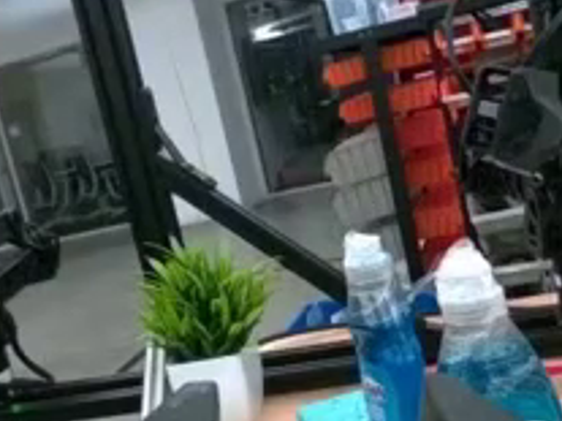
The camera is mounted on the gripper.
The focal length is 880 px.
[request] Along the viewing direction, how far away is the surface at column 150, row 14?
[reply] Approx. 5.36 meters
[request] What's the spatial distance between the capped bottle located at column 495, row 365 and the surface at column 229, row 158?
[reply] Approx. 5.02 meters
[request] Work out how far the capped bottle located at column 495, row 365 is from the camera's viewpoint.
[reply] Approx. 0.42 meters
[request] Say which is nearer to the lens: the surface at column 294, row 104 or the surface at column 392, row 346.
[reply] The surface at column 392, row 346
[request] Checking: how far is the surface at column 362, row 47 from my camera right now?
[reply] Approx. 2.77 meters
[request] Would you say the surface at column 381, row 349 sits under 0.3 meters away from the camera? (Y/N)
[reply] N
